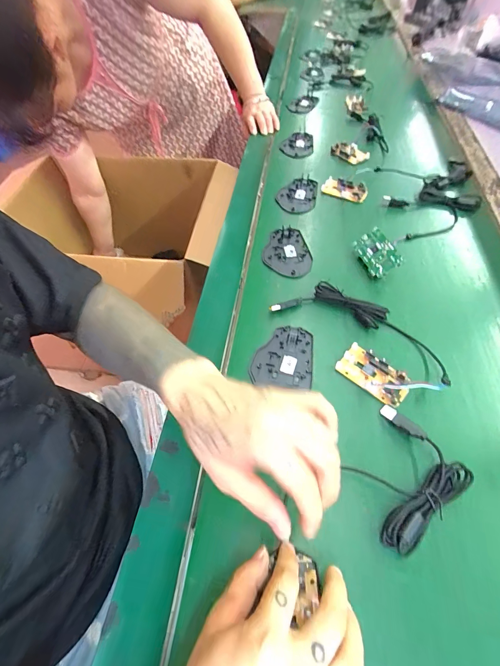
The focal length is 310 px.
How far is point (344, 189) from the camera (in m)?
0.559
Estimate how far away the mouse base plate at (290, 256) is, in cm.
48.6
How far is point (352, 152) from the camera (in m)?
0.647
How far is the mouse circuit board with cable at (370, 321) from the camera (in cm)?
38.0
